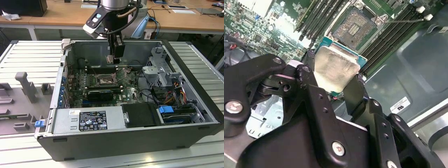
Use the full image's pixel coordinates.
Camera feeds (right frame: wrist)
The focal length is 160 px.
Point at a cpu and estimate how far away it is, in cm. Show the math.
Position in the image: (334, 67)
Edge pixels: (315, 56), (352, 78)
Size in the image = √((352 - 315)² + (78 - 56)²) = 43 px
Real size ≈ 4.1 cm
Depth = focal length · real size / size in the image = 160 · 4.1 / 43 = 15.3 cm
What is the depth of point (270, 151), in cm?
5.6
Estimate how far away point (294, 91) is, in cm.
10.7
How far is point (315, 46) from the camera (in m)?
0.30
